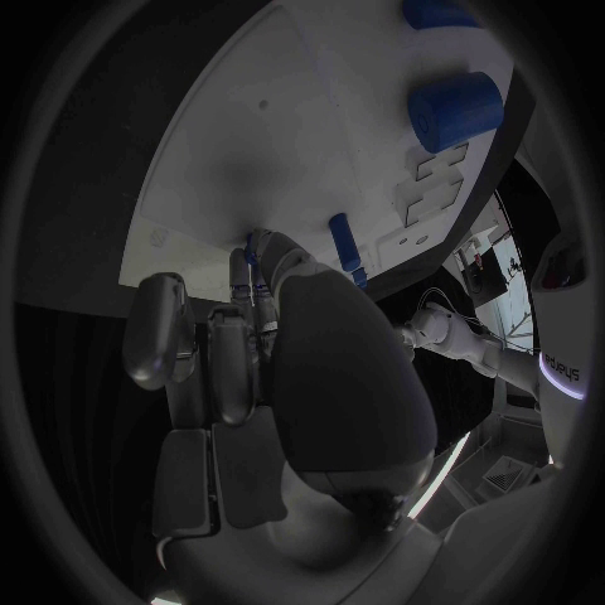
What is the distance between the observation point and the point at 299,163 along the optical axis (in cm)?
8.0

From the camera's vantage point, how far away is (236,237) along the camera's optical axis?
11.5cm

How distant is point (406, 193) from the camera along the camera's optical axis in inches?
4.78

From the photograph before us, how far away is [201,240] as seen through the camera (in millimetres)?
103

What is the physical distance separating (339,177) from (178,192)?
94mm

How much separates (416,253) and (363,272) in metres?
0.144

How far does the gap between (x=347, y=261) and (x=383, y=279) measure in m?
0.339

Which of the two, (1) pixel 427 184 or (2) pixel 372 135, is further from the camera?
(1) pixel 427 184

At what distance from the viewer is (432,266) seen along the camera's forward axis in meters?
0.480

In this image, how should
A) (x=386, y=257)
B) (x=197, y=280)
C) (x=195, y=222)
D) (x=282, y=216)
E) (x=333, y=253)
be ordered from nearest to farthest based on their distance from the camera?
(x=195, y=222)
(x=282, y=216)
(x=197, y=280)
(x=333, y=253)
(x=386, y=257)

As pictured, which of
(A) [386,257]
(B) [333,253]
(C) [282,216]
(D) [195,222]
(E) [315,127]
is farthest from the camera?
(A) [386,257]

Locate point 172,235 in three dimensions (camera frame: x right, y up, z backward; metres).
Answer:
(-0.094, 0.040, -0.102)

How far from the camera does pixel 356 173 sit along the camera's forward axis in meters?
0.108

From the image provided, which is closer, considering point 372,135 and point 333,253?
point 372,135

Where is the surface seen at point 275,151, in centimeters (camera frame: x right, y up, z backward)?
(-1.1, 5.9, -7.1)

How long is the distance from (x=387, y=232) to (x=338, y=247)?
11.6cm

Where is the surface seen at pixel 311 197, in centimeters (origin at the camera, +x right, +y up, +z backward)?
(0.9, 5.6, -10.5)

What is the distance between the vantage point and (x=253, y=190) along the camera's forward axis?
0.087 meters

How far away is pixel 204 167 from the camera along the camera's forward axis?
6.4 cm

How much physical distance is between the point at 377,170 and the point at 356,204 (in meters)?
0.029

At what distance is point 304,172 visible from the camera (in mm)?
86

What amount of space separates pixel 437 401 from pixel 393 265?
125.4 cm

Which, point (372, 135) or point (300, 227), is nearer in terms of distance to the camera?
point (372, 135)
